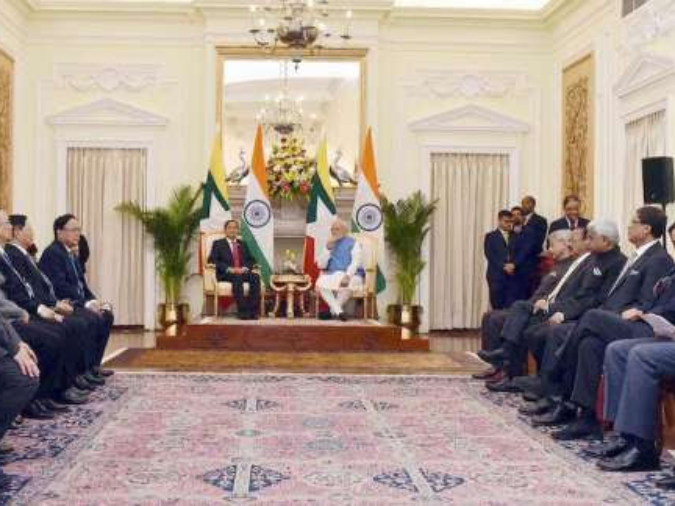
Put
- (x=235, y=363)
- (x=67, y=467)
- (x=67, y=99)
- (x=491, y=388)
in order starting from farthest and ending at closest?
(x=67, y=99) → (x=235, y=363) → (x=491, y=388) → (x=67, y=467)

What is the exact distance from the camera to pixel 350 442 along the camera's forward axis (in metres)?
5.33

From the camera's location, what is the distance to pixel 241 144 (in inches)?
502

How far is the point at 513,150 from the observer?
12.9 meters

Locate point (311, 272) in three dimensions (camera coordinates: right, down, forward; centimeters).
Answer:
(-30, 23, 1145)

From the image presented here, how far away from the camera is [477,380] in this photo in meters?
8.06

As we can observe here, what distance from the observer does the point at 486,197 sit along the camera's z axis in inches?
510

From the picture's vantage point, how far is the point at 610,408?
17.2 ft

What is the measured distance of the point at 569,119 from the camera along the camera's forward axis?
12.2 m

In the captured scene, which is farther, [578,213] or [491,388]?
[578,213]

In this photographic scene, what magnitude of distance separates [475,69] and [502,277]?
3.04 meters

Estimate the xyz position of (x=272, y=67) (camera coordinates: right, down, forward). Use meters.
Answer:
(-0.84, -2.41, 12.86)

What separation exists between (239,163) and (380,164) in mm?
1813

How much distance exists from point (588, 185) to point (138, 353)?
5423 millimetres

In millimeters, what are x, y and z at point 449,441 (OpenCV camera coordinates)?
(612, 1032, 5444)

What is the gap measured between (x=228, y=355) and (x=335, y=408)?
319cm

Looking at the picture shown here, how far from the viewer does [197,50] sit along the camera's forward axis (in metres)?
12.7

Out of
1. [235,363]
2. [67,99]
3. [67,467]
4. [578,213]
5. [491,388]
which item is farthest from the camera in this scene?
[67,99]

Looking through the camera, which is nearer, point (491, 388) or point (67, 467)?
point (67, 467)

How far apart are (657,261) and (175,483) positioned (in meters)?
3.14

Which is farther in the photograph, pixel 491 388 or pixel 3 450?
pixel 491 388

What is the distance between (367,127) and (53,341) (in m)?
7.07

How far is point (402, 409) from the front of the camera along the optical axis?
21.3 ft
